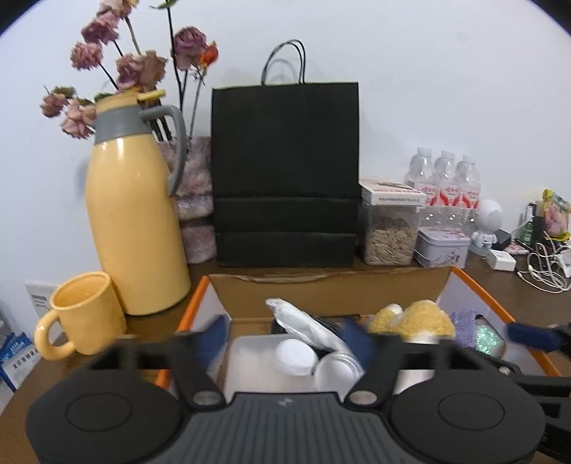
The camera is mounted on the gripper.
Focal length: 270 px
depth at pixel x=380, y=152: 0.506 m
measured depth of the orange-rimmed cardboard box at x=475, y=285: 0.265 m
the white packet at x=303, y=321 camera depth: 0.207 m
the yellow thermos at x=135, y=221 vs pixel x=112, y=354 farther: The yellow thermos at x=135, y=221
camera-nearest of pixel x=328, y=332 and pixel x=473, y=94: Pixel x=328, y=332
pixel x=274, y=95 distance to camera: 0.381 m
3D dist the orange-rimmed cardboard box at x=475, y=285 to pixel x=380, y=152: 0.354 m
